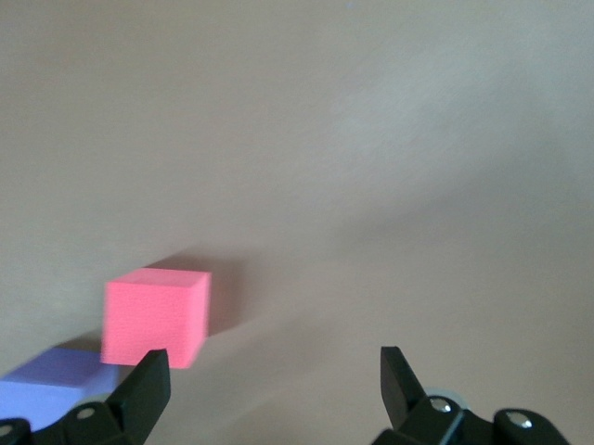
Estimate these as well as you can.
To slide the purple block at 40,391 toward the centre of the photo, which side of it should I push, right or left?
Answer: left
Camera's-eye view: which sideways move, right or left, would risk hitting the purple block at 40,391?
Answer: left
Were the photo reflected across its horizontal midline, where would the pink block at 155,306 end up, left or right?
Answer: left
